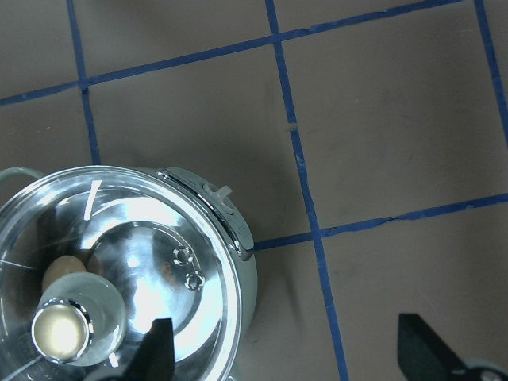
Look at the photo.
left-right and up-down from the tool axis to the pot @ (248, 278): 0.019 m to the left, 0.041 m down
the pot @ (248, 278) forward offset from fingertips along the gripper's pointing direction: 0.172 m
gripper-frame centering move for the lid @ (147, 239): 0.130 m to the left, 0.021 m down
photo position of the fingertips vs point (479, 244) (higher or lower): lower
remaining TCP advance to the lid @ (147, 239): 0.237 m
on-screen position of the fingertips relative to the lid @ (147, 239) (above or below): below
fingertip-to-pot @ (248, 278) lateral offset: 0.019 m to the left
